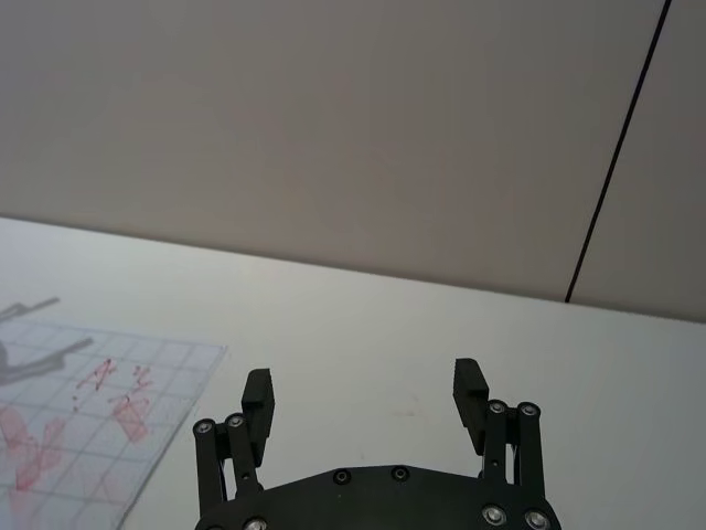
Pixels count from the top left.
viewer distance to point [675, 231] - 0.400 metres
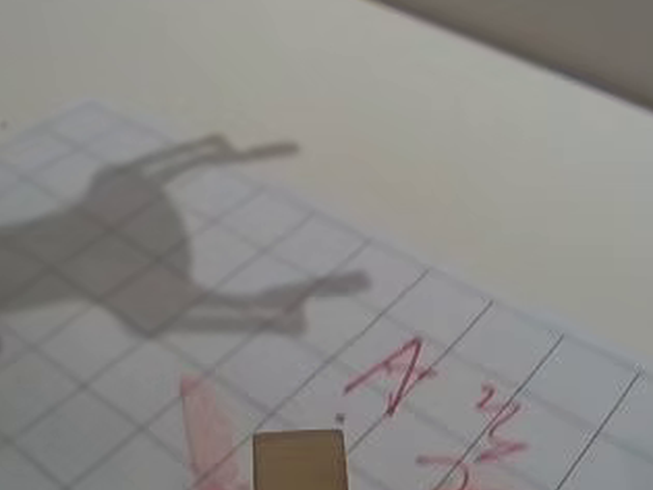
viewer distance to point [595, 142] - 0.360 metres
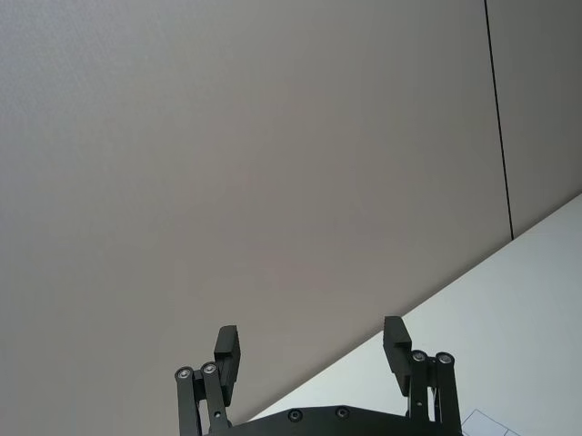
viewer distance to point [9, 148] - 0.252 metres
